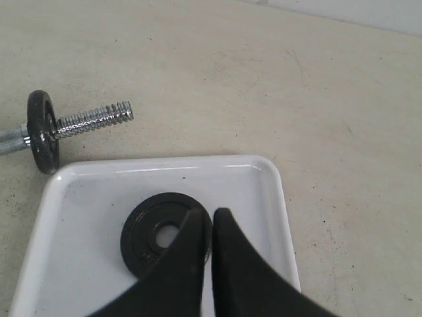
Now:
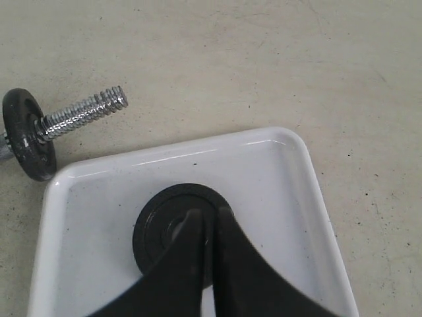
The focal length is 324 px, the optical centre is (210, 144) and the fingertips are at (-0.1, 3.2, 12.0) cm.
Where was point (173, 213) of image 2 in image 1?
[160, 217]
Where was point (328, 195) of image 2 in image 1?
[292, 218]
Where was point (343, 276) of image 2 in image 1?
[297, 287]
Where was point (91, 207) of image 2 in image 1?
[86, 203]
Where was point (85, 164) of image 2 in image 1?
[86, 164]
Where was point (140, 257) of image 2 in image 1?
[127, 253]
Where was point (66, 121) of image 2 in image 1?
[78, 125]
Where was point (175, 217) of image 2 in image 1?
[161, 220]
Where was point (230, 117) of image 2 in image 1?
[219, 142]
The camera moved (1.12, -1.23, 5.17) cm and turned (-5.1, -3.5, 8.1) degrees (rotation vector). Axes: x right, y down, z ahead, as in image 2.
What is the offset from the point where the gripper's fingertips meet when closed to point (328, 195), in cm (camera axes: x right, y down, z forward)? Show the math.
Same point in image 1: (292, 218)
Lens distortion: small
Without the rotation = (292, 218) rotated by (5.1, 3.5, -8.1) degrees = (320, 176)
Disparity in y = 176 − 195 = -19 px
Pixels from centre = 176 − 144 = 32 px
Depth = (focal length × move down − pixels from centre × move ahead) ÷ disparity = (324 × (-1.23) − 32 × 5.17) ÷ (-19) = (-398.52 − 165.44) ÷ (-19) = -563.96 ÷ (-19) = 29.7 cm
Right of the camera = (x − centre x) × depth ÷ focal length = (328 − 210) × 29.7 ÷ 324 = 10.8 cm
Down from the camera = (y − centre y) × depth ÷ focal length = (195 − 144) × 29.7 ÷ 324 = 4.7 cm
From the fingertips = (right, down, depth) − fingertips = (10.8, 4.7, 29.7) − (-0.1, 3.2, 12.0) = (10.9, 1.5, 17.7) cm
Would closing now pinch that exact spot? no
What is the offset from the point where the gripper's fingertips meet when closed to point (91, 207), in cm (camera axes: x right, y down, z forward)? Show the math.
Same point in image 1: (86, 203)
Lens distortion: small
Without the rotation = (86, 203) rotated by (5.1, 3.5, -8.1) degrees = (117, 188)
Disparity in x = 117 − 91 = 26 px
Pixels from centre = 117 − 210 = -93 px
Depth = (focal length × move right − pixels from centre × move ahead) ÷ disparity = (324 × 1.12 − (-93) × 5.17) ÷ 26 = (362.88 − (-480.81)) ÷ 26 = 843.69 ÷ 26 = 32.4 cm
Right of the camera ≈ -11.8 cm
Down from the camera ≈ 6.2 cm
From the fingertips = (right, down, depth) − fingertips = (-11.8, 6.2, 32.4) − (-0.1, 3.2, 12.0) = (-11.7, 3.0, 20.4) cm
Would closing now pinch that exact spot? no
